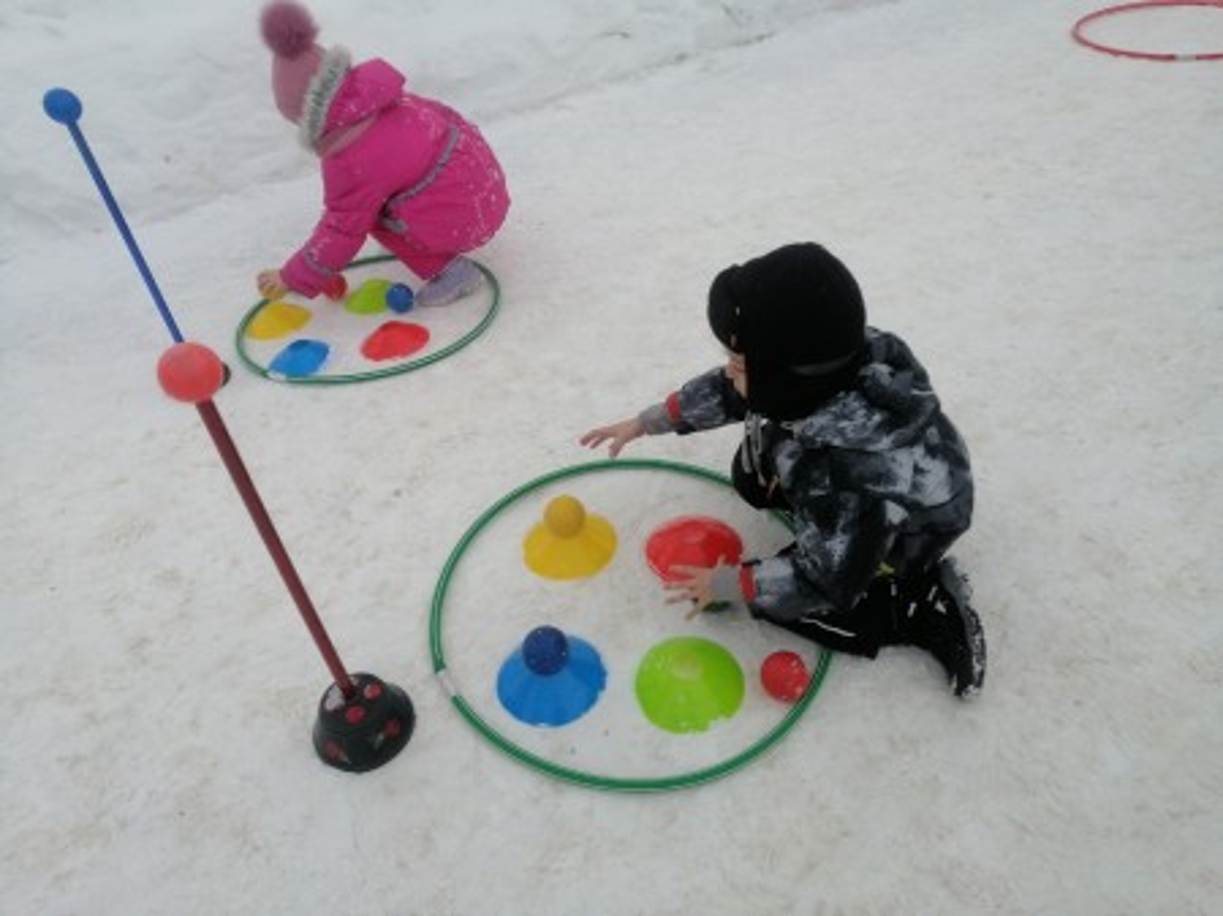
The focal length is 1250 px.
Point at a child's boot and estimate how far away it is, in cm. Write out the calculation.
Position in the image: (944, 626)
Opposite edges: (919, 574), (977, 691)
Size in the image = √((977 − 919)² + (691 − 574)²) = 131 px
Real size ≈ 21.1 cm
Depth = focal length × real size ÷ size in the image = 1250 × 21.1 ÷ 131 = 201.3 cm
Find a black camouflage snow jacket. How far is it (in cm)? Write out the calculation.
Position in the image: (849, 479)
Opposite edges: (653, 411), (971, 515)
Size in the image = √((971 − 653)² + (515 − 411)²) = 335 px
Real size ≈ 50.6 cm
Depth = focal length × real size ÷ size in the image = 1250 × 50.6 ÷ 335 = 188.8 cm
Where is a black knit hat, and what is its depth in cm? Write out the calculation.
Position in the image: (792, 327)
Opposite edges: (773, 251), (811, 411)
Size in the image = √((811 − 773)² + (411 − 251)²) = 164 px
Real size ≈ 23.4 cm
Depth = focal length × real size ÷ size in the image = 1250 × 23.4 ÷ 164 = 178.4 cm
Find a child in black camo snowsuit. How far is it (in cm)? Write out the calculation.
Position in the image: (832, 466)
Opposite edges: (746, 265), (958, 694)
Size in the image = √((958 − 746)² + (694 − 265)²) = 479 px
Real size ≈ 72.3 cm
Depth = focal length × real size ÷ size in the image = 1250 × 72.3 ÷ 479 = 188.7 cm
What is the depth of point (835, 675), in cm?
205.2
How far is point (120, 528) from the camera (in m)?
2.47
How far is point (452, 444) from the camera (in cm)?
259.9
